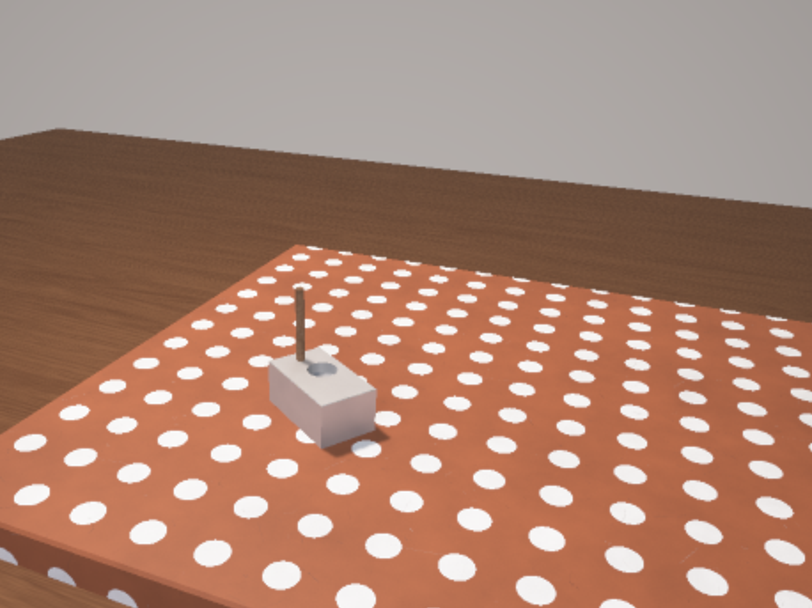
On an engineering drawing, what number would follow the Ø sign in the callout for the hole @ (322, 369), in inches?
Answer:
about 0.9 inches
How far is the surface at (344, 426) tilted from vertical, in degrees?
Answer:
about 0°
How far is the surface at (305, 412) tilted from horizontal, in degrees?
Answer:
about 90°
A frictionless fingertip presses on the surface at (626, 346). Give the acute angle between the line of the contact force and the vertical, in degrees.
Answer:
about 0°
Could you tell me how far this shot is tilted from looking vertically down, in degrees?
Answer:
about 67°
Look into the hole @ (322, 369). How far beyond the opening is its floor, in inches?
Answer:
about 0.3 inches
